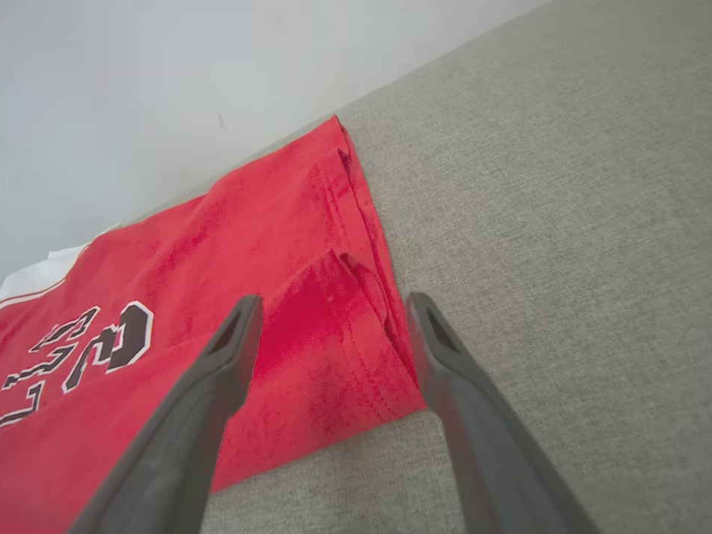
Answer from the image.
How far is it from the spot at (429, 226) over to the spot at (493, 367)? Give it in cm. Round it. Number only. -> 8
What's the 3D distance the spot at (293, 447) to the spot at (540, 75)? Give it in cm. Round it. Number only. -> 26
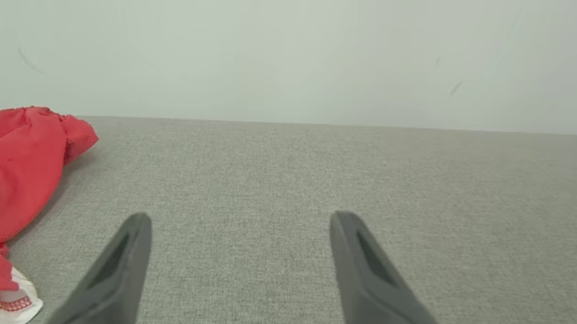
How far is it from the spot at (196, 214) over to the spot at (422, 134)? Give it in cm. Round it. Number only. -> 27
What's the 3D distance the spot at (20, 3) to the spot at (303, 142)? Give it in cm. Round it. Number only. -> 43
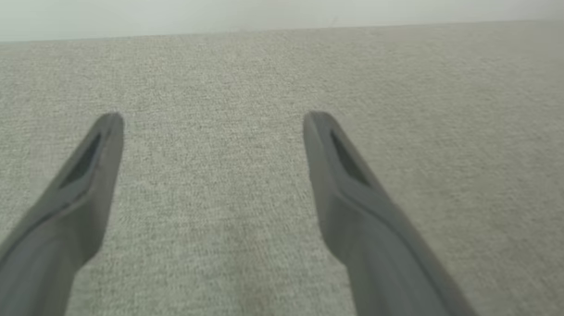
How far is it from the spot at (13, 50) over to the spot at (425, 214)? Give it in cm. Round it. Number only. -> 26
What's the 3D distance the spot at (504, 66) to the spot at (17, 0)? Give it in cm. Round it. Number only. -> 42
